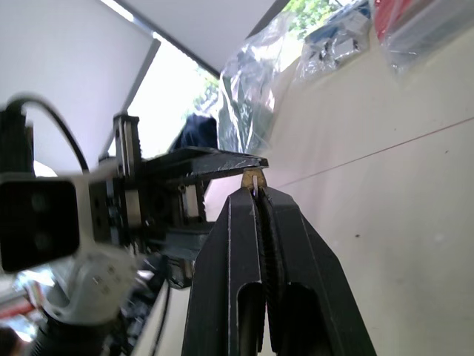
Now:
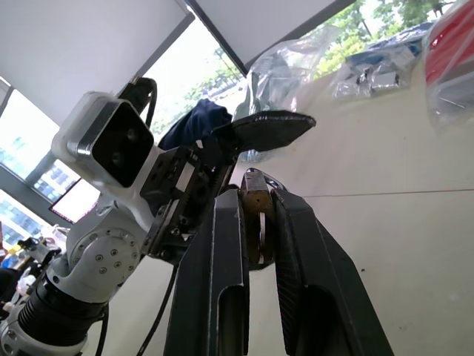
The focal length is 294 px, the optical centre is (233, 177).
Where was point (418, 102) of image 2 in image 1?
[376, 61]
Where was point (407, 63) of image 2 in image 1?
[361, 26]
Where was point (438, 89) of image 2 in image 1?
[388, 43]
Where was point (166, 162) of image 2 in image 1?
moved
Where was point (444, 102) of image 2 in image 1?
[397, 54]
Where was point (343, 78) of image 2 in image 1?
[307, 58]
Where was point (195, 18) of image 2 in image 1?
[162, 42]
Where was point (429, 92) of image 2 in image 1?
[383, 48]
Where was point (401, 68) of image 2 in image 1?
[357, 33]
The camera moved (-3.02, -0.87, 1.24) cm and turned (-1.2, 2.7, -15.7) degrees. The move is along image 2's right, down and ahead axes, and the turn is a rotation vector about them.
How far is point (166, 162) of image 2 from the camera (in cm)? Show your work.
In image 1: it moved, so can't triangulate
Depth by eye ≈ 17.9 cm
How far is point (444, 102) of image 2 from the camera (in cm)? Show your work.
In image 1: (397, 54)
Lens distortion: small
Corrected for the turn = (397, 54) rotated by (1.2, -2.7, 15.7) degrees = (408, 97)
Shift in x = 408 - 444 = -36 px
Pixels from centre = 408 - 233 = 175 px
Depth = (focal length · move right - pixels from centre · move ahead) / shift = (294 · (-3.02) - 175 · 1.24) / (-36) = (-887.88 - 217) / (-36) = -1104.88 / (-36) = 30.7 cm
